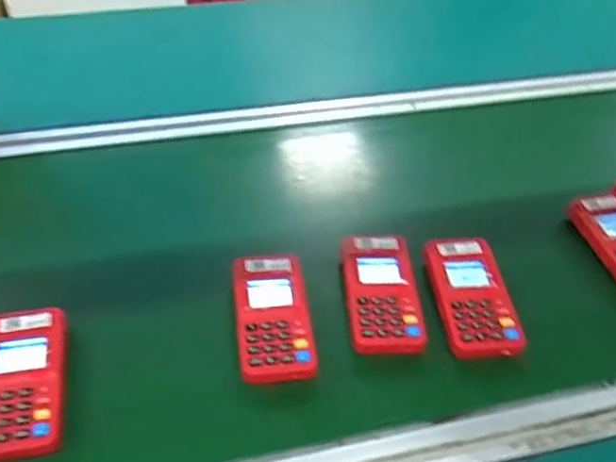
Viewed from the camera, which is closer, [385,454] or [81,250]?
[385,454]

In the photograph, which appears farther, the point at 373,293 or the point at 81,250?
the point at 81,250

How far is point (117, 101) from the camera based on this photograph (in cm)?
95.2

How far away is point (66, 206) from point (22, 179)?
0.215ft

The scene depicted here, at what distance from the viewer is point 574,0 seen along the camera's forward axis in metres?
1.764

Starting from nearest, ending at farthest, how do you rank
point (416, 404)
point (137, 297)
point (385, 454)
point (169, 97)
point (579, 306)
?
point (385, 454)
point (416, 404)
point (579, 306)
point (137, 297)
point (169, 97)

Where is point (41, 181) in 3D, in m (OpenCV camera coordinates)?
(-0.325, -0.060, 0.759)

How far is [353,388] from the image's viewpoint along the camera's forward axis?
52.8 centimetres

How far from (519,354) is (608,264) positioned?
0.150 m

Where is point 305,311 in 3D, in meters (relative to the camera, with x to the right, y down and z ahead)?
(-0.003, 0.069, 0.542)

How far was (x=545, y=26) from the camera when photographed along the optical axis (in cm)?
182.7

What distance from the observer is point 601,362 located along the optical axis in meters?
0.605

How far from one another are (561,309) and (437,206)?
46.05 inches

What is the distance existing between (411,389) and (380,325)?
0.193 feet

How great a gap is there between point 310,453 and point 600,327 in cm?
31.4

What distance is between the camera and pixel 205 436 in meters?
0.515

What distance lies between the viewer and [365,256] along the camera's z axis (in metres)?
0.597

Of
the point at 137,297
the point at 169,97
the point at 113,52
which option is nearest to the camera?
the point at 137,297

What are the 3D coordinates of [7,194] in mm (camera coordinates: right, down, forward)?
(-356, -43, 737)

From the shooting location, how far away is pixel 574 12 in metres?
1.784

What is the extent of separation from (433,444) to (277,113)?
51.0 cm

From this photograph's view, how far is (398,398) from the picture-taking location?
1.737ft

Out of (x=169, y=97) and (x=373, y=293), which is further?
(x=169, y=97)
